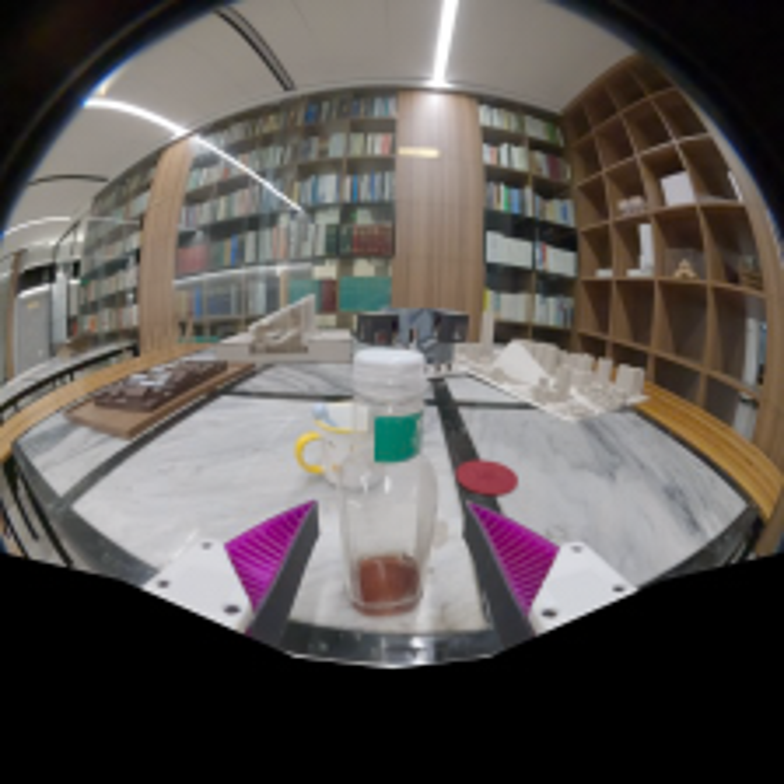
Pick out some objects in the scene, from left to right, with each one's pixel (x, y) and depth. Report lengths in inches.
brown architectural model: [148, 390]; 22.0 in
wooden bookshelf: [257, 176]; 84.1 in
white architectural model: [288, 334]; 43.4 in
book: [302, 288]; 97.3 in
book: [327, 288]; 97.1 in
white yellow mug: [344, 439]; 13.9 in
book: [355, 292]; 97.1 in
clear plastic bottle: [386, 491]; 6.5 in
red round coaster: [481, 477]; 16.1 in
wooden bookshelf: [526, 169]; 79.5 in
white architectural model: [568, 386]; 29.3 in

